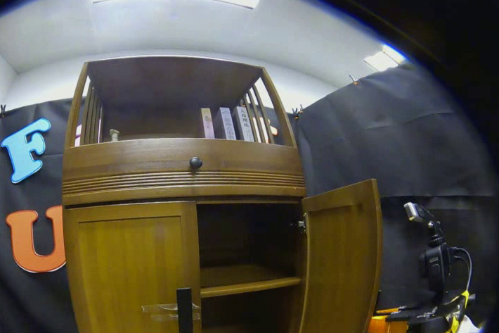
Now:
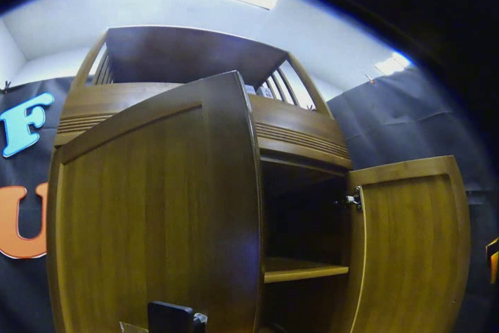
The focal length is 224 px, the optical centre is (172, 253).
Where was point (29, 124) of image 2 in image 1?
[31, 151]
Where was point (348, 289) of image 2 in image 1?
[299, 296]
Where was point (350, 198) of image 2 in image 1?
[300, 222]
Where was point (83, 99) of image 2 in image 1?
[76, 161]
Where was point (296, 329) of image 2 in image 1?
[268, 325]
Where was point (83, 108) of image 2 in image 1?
[75, 171]
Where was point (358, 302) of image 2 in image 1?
[306, 307]
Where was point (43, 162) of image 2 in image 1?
[50, 187]
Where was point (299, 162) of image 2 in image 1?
[251, 199]
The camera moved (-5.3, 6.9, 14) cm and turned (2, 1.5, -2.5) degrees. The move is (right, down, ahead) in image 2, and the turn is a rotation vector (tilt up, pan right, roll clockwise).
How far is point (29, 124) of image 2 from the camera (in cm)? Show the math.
Match in image 1: (31, 151)
Lens distortion: too large to triangulate
Depth by eye ≈ 59.8 cm
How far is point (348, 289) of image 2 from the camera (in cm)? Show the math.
Match in image 1: (299, 296)
Lens distortion: too large to triangulate
Depth by eye ≈ 33.7 cm
